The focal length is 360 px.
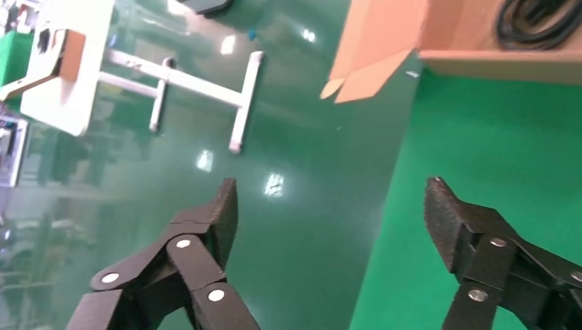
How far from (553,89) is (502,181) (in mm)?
80

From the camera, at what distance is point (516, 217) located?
0.892 feet

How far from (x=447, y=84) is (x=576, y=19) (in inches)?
4.14

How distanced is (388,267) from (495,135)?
6.34 inches

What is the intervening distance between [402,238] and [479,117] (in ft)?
0.440

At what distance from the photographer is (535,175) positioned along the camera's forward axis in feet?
0.875

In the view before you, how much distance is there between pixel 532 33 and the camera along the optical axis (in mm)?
271

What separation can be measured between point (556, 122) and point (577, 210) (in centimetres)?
6.8

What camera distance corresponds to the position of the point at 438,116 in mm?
334

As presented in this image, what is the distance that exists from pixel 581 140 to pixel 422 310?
193 millimetres

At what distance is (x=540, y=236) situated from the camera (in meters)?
0.258

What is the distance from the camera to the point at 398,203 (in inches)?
14.02

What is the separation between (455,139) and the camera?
319 millimetres

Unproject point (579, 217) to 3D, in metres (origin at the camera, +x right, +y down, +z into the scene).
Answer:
(0.208, 0.038, 0.242)

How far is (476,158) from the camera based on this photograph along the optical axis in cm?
30.3

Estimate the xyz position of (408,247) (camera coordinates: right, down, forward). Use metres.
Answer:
(0.116, 0.081, 0.342)

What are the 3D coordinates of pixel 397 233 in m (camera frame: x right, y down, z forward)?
(0.108, 0.069, 0.352)

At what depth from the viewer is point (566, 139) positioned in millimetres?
255
